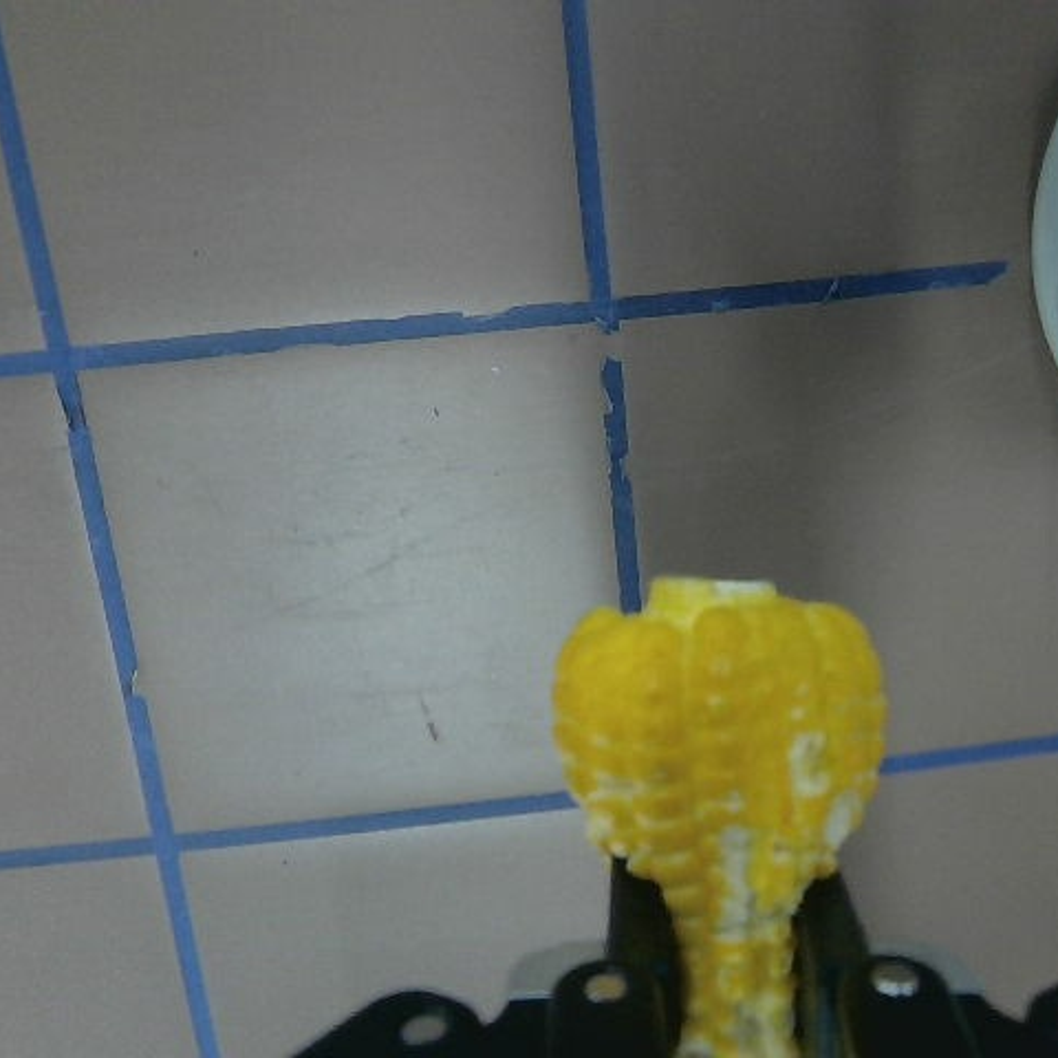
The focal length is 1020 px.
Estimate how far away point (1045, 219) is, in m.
0.392
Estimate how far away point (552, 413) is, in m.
0.456
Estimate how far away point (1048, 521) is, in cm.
48.0
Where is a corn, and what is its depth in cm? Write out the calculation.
Pixel: (717, 715)
Edge pixels: (587, 817), (860, 817)
Size in the image = 860 - 587 = 273 px
True size ≈ 3.9 cm
Distance = focal length × true size / size in the image = 1020 × 3.9 / 273 = 14.6 cm
